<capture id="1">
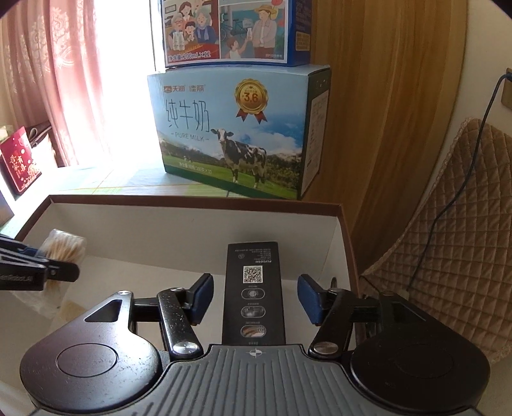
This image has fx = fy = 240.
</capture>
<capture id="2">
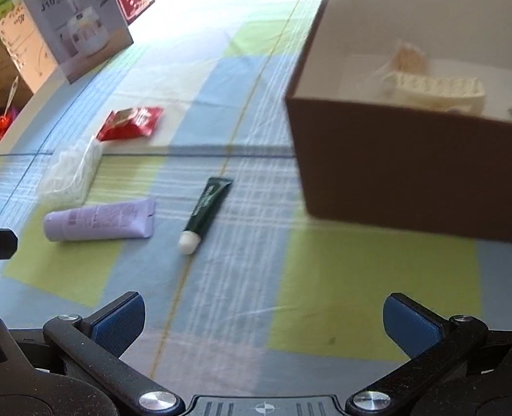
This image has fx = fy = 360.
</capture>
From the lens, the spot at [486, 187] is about 0.198 m away.
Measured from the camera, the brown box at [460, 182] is 0.205 m away.
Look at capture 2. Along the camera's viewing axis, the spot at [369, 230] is 0.276 m out.
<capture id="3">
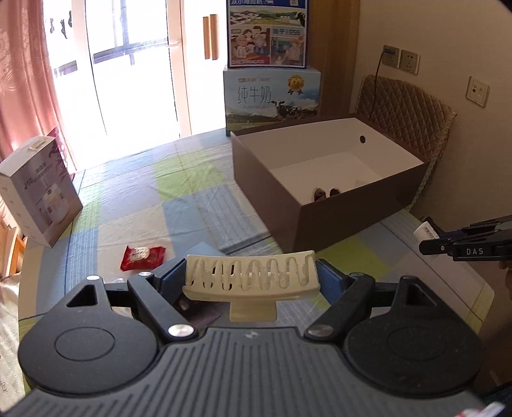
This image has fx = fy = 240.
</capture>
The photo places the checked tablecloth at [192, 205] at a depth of 0.475 m.
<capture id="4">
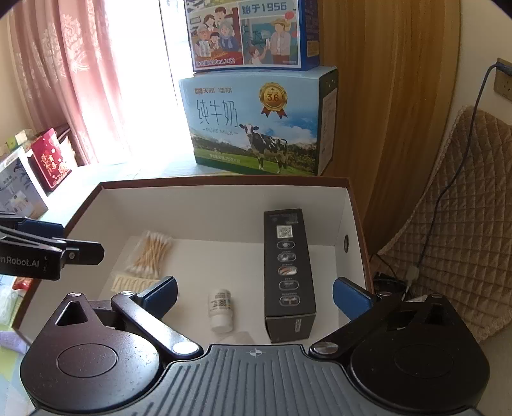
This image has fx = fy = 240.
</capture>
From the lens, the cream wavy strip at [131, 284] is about 0.264 m away.
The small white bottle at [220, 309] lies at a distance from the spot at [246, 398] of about 0.227 m.
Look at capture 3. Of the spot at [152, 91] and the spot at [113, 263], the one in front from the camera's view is the spot at [113, 263].
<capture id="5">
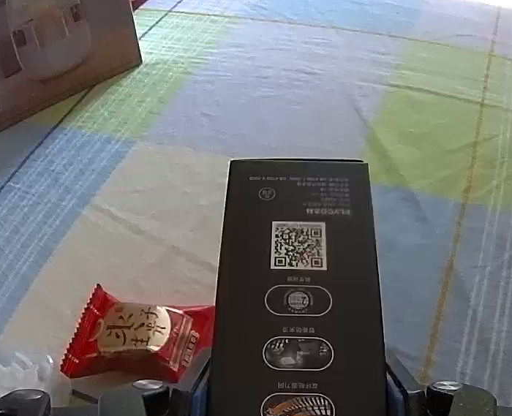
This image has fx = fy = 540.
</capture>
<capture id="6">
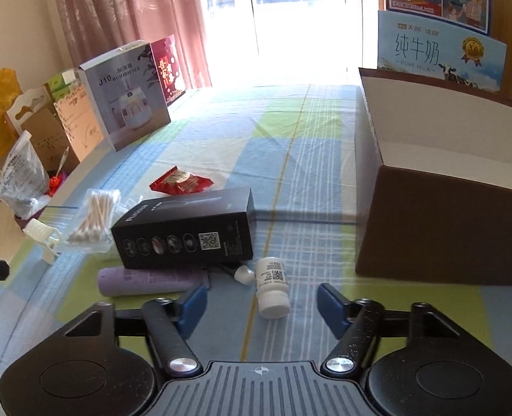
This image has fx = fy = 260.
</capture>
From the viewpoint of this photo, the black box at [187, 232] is 0.220 m away.
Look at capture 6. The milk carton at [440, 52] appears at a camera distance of 0.364 m.
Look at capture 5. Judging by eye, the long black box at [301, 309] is 0.128 m from the camera.
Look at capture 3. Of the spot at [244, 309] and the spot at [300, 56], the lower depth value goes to the spot at [244, 309].
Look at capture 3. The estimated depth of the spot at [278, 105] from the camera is 0.649 m.
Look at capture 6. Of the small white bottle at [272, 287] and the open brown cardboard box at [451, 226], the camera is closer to the open brown cardboard box.
